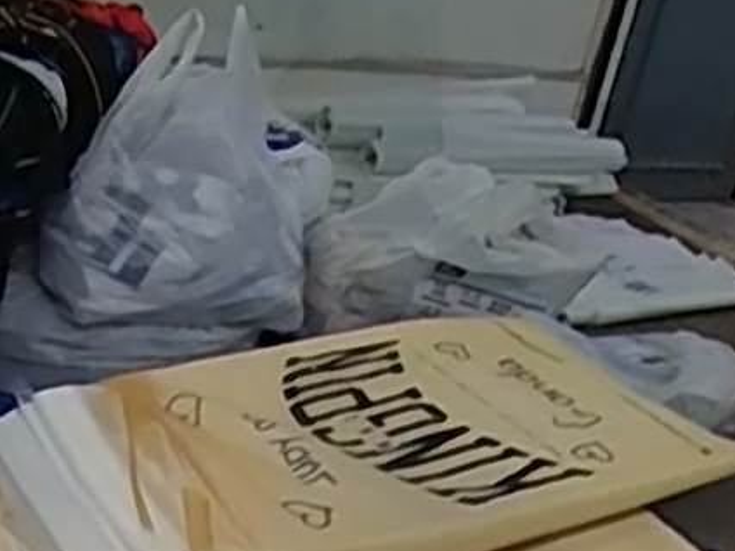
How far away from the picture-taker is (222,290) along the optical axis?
6.199ft

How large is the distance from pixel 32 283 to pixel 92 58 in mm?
359

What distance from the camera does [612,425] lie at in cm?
75.6

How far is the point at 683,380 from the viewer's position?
80.85 inches

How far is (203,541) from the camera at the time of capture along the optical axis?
56.5cm

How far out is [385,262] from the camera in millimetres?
2019

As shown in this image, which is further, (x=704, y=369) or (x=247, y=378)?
(x=704, y=369)

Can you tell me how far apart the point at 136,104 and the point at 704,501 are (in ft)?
3.811

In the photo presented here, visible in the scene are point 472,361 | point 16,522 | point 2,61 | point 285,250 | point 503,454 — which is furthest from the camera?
point 285,250

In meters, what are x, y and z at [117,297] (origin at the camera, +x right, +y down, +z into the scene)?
(-0.374, 0.032, 1.803)

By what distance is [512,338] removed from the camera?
870 millimetres

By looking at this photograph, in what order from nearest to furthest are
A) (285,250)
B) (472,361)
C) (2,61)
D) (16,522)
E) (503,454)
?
(16,522) → (503,454) → (472,361) → (2,61) → (285,250)

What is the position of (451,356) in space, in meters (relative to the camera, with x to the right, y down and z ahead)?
(0.056, 0.054, 0.815)

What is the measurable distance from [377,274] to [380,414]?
129.4 centimetres

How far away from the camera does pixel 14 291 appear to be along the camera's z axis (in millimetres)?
1847

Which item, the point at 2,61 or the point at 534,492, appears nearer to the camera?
the point at 534,492

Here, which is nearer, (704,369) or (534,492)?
(534,492)

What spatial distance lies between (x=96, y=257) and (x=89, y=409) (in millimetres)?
1120

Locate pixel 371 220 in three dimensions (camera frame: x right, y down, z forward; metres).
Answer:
(0.007, -0.093, 2.092)

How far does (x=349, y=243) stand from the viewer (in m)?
2.071

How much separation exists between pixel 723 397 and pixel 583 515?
1.370 m

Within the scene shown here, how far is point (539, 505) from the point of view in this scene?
2.199ft

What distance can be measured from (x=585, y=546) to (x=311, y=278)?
137.5 centimetres
